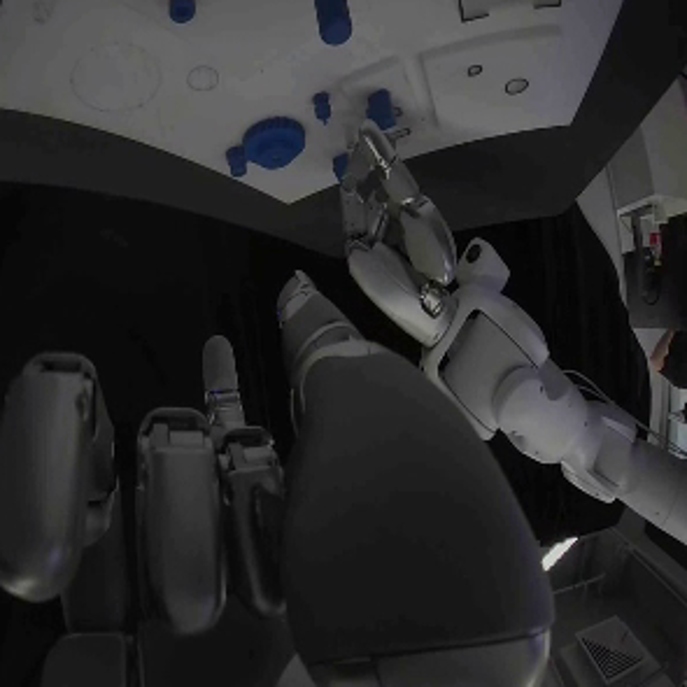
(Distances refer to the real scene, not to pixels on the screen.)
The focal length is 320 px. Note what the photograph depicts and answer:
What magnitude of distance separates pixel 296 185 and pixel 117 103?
0.843 ft

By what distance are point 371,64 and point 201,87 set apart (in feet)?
0.432

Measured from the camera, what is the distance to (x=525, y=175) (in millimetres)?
444

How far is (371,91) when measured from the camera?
0.242m

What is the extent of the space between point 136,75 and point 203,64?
0.159 feet

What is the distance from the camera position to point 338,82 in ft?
0.771

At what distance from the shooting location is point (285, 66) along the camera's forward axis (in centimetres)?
20.5

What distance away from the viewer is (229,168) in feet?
1.060

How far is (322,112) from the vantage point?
9.77 inches

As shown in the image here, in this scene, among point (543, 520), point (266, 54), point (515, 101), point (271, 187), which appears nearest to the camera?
point (266, 54)

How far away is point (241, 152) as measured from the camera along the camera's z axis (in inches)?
11.37

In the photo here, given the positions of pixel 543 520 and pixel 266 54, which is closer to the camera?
pixel 266 54

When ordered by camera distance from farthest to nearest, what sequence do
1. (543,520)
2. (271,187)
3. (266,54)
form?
1. (543,520)
2. (271,187)
3. (266,54)

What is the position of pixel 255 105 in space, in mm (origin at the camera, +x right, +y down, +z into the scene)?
(-70, -168, 239)

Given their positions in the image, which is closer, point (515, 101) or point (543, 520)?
point (515, 101)

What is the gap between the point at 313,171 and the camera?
1.254 feet

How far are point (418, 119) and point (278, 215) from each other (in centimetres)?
28.6

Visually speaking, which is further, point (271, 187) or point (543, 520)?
point (543, 520)

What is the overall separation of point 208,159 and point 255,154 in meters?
0.056

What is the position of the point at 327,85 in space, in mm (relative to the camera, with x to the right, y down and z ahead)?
(-8, -175, 235)

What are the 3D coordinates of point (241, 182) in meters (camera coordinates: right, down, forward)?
(-0.126, -0.169, 0.372)

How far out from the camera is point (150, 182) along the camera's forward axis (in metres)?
0.299

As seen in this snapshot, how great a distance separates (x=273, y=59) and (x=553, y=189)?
528 mm
